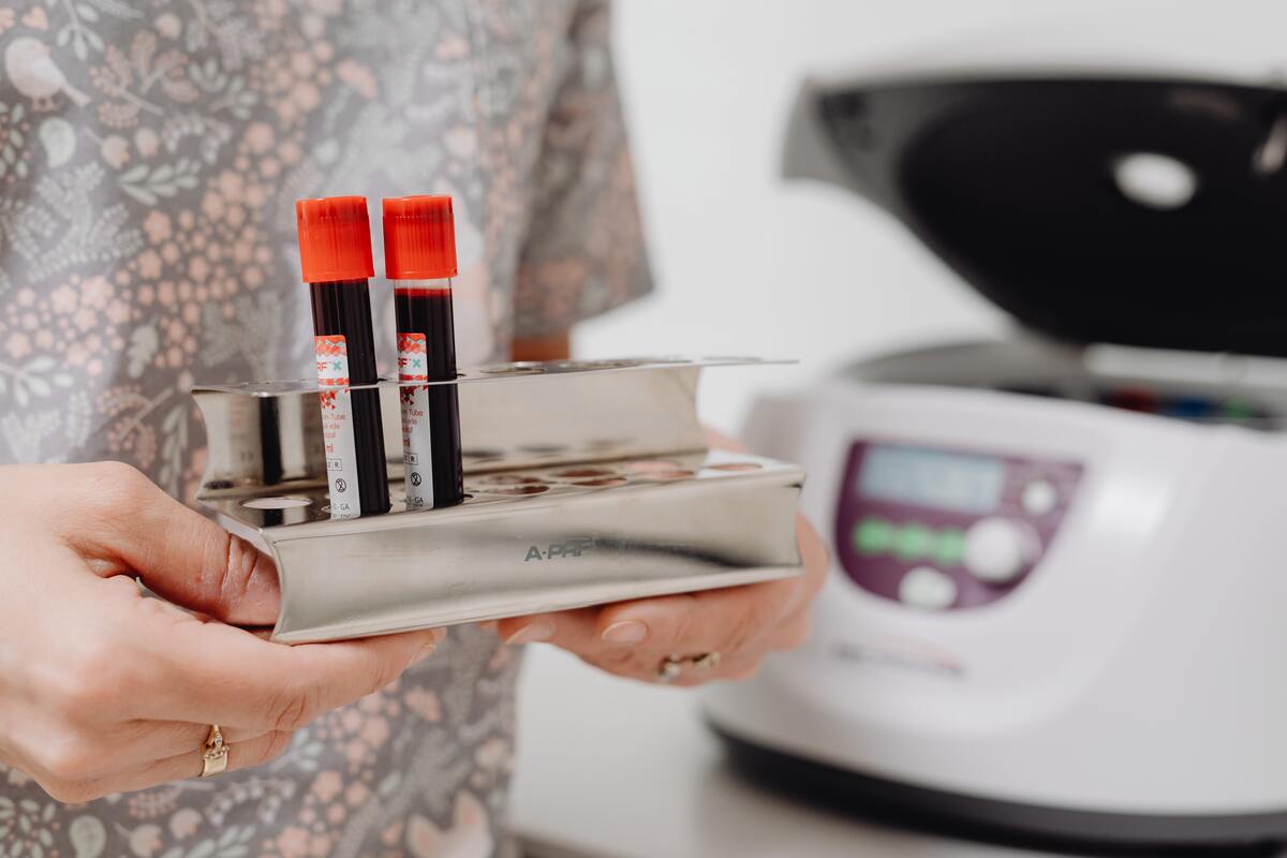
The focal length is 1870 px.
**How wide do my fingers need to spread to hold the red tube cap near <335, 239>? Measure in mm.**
21 mm

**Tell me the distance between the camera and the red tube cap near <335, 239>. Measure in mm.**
545 mm

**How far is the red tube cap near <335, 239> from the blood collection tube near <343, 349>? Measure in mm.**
33 mm

